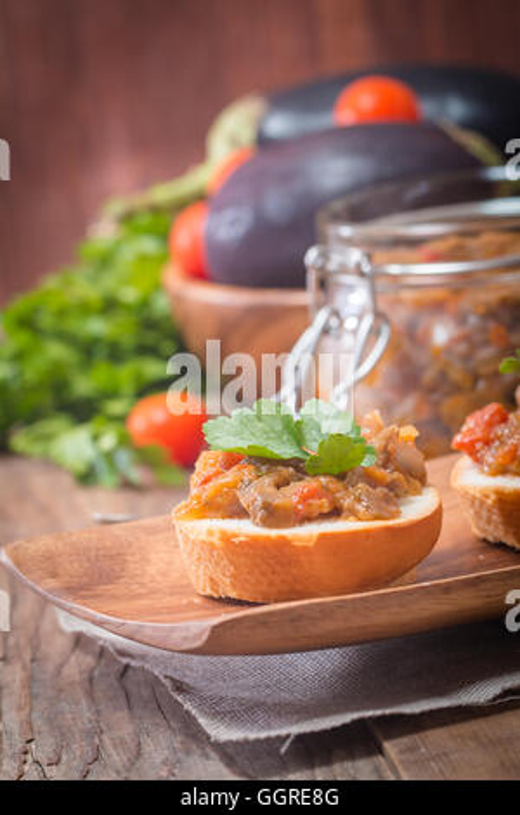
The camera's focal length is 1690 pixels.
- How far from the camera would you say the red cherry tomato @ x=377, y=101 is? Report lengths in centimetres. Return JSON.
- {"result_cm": 83.6}
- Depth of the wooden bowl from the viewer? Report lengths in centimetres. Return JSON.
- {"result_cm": 74.0}
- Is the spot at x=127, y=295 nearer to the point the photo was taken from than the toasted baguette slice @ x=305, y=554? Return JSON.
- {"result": false}
